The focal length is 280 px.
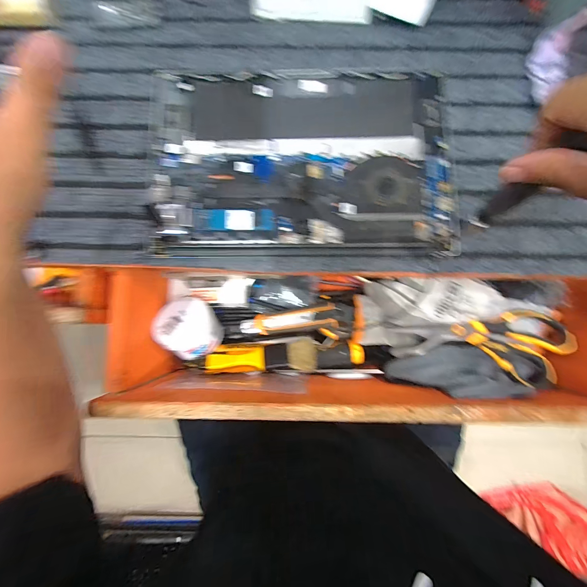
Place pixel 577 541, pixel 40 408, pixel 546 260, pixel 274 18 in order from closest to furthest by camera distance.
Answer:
pixel 40 408
pixel 546 260
pixel 274 18
pixel 577 541

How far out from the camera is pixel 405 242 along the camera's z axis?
29.6 cm

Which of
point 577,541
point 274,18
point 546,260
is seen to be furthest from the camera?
point 577,541

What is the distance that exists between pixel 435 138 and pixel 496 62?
0.13m

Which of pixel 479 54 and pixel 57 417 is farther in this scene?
pixel 479 54

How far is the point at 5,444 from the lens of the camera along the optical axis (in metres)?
0.22

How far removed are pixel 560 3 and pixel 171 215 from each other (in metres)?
0.47

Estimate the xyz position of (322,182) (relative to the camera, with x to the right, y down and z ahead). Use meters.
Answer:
(0.031, -0.119, 0.300)

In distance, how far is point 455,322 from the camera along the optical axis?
35.7 centimetres

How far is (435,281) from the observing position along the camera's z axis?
35.1 cm

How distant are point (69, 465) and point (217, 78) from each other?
43.0 centimetres

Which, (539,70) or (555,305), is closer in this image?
(539,70)

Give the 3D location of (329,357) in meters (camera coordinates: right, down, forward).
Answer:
(0.054, 0.097, 0.421)

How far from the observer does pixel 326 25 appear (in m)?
0.34

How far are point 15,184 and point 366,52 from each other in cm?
37.7

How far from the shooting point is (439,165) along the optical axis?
0.997ft

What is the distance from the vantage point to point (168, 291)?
1.455 feet

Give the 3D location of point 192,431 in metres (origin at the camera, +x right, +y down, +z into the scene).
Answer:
(-0.174, 0.238, 0.480)

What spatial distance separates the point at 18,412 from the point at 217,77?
0.38 metres

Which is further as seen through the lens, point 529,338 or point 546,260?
point 529,338

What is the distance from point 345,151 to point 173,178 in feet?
0.63

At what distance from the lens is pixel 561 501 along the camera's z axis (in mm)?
923

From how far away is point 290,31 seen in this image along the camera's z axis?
13.21 inches
